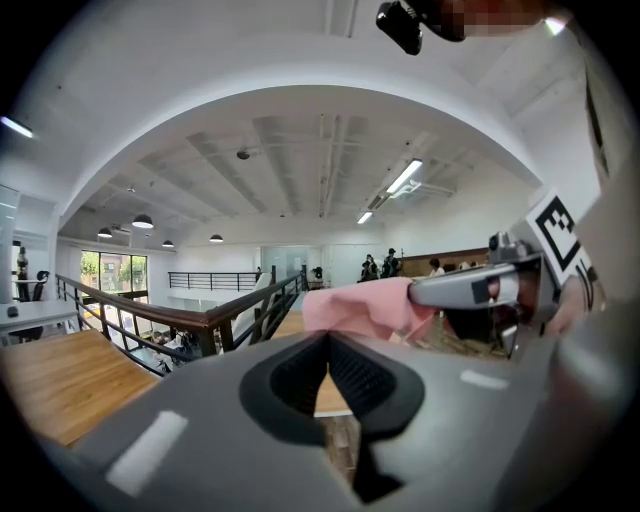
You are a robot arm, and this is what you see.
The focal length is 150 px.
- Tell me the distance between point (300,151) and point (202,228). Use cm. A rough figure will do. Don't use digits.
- six hundred twenty-eight centimetres
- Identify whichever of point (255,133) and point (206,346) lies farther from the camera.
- point (255,133)
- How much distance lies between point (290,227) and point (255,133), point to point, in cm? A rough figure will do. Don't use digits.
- four hundred sixty centimetres
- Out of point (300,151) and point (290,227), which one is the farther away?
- point (290,227)
